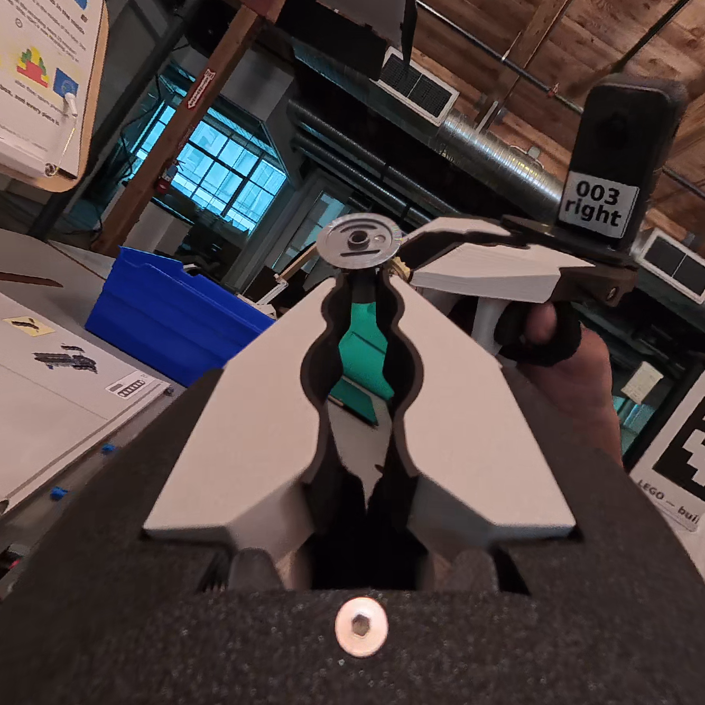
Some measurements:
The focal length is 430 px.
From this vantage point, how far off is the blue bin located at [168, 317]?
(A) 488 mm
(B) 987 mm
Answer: A
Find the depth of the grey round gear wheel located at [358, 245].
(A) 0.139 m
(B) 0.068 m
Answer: A
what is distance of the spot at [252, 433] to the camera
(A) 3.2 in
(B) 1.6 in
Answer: A
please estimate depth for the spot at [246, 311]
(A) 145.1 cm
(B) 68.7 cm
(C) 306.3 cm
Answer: B
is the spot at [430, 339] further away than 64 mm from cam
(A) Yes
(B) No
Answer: A
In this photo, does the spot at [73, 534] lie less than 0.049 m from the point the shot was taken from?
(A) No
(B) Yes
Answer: A
